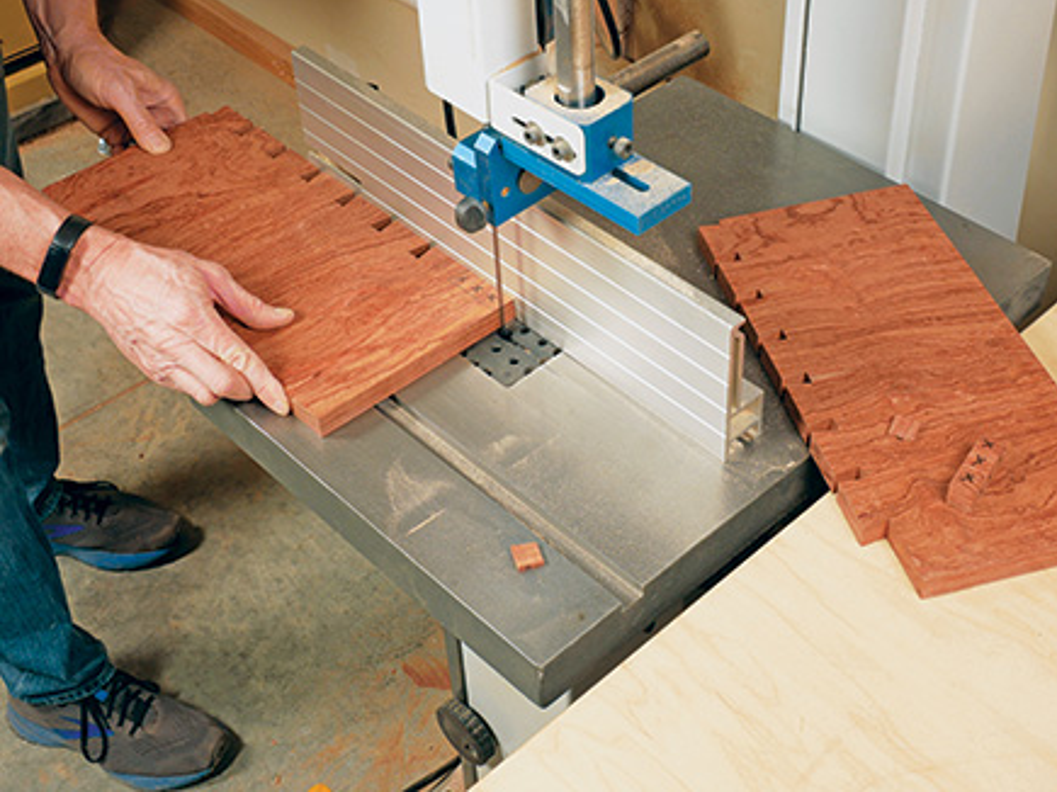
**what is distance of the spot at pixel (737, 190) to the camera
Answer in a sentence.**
The depth is 2.68 m.

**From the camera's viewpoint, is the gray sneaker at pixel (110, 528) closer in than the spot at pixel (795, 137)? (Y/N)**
N

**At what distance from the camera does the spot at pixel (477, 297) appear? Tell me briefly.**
Maybe 2.47 m.

